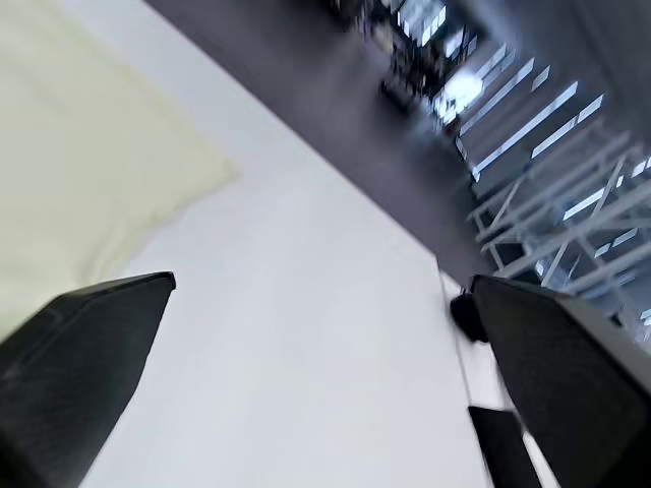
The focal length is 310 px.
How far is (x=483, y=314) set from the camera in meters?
0.094

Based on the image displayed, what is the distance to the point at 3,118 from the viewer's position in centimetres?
20.4

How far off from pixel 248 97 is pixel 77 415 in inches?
18.23

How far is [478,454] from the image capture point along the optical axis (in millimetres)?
321

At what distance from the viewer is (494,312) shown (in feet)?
0.287

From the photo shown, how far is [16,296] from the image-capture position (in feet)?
0.513

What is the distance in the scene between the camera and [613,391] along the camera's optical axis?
0.051 meters

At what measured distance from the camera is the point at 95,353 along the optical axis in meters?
0.064

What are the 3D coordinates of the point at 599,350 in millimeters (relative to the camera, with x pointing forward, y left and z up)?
(54, -48, -16)

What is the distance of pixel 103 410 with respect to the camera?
0.222 ft

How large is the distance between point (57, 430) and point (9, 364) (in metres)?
0.016

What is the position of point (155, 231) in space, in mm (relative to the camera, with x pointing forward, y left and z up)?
(234, 129, 23)

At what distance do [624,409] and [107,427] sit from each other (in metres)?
0.102

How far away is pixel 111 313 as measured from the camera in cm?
6.9

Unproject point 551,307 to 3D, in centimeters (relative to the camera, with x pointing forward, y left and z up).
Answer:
(6.5, -4.8, -1.0)

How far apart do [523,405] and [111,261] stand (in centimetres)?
22.6

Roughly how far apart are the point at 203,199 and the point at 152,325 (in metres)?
0.216
